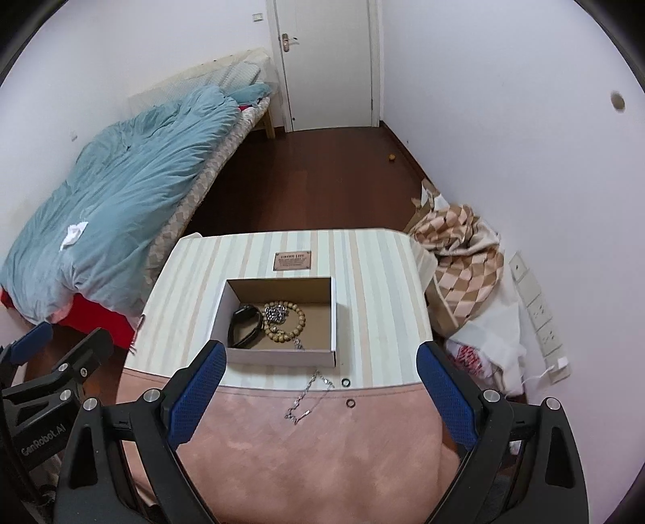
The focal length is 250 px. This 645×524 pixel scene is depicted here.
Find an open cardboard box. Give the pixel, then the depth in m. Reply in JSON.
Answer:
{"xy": [278, 357], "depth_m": 0.328}

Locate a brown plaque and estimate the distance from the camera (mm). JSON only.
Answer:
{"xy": [292, 260], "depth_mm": 498}

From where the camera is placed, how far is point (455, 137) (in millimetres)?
913

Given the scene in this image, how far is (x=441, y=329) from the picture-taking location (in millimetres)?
724

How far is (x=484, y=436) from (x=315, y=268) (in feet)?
1.44

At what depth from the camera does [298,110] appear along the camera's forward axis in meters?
2.00

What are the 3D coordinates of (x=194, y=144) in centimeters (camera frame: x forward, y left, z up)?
(76.4, 48.1, 48.9)

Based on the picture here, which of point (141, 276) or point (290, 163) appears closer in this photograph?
point (141, 276)

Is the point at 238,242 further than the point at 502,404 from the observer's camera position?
Yes

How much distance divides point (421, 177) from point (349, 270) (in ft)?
4.18

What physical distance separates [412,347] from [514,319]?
535mm

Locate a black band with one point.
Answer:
(244,327)

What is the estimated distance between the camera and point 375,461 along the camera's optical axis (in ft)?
0.86

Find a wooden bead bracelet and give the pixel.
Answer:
(292, 323)

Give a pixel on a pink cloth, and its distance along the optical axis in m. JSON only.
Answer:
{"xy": [306, 456], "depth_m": 0.275}

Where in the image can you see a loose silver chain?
(308,397)

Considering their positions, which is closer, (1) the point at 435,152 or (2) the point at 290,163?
(1) the point at 435,152

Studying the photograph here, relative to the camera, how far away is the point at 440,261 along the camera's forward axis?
2.661ft

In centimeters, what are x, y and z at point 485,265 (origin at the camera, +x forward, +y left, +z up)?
(67.8, -53.0, 2.9)

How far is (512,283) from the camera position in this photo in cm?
65.9

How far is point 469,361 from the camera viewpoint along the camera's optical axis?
58.5cm

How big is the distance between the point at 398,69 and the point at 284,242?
1787 mm

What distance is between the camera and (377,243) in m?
0.51
